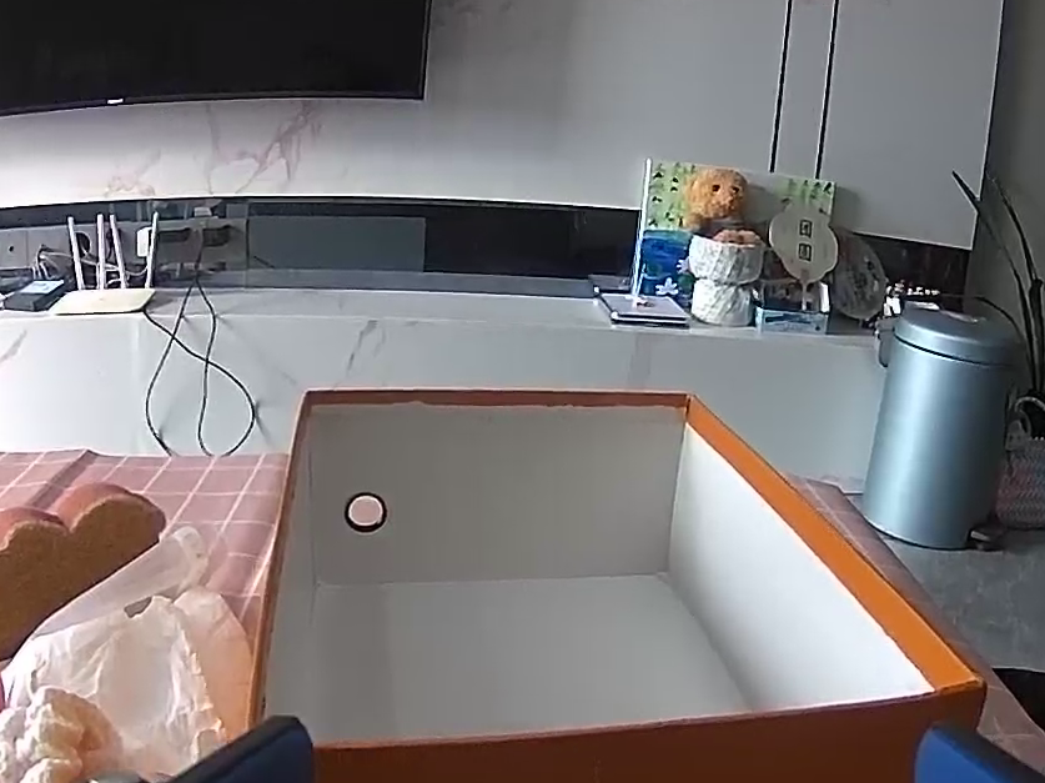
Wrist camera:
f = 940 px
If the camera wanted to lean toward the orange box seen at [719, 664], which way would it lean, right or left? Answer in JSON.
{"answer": "right"}
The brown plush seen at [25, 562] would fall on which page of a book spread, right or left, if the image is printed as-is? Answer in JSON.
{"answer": "left"}
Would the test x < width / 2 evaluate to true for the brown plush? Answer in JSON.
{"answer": "yes"}
